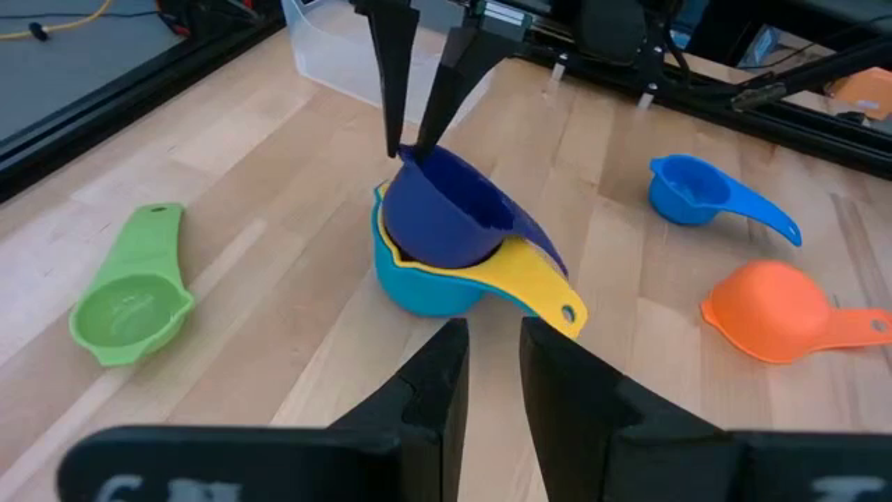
### By how much should the gripper move forward to bring its tips level with the dark blue measuring cup near (453, 216) (cm)?
13.0 centimeters

### distance left right from fingers to the dark blue measuring cup near (453, 216) (cm)?
Left: 0.9 centimeters

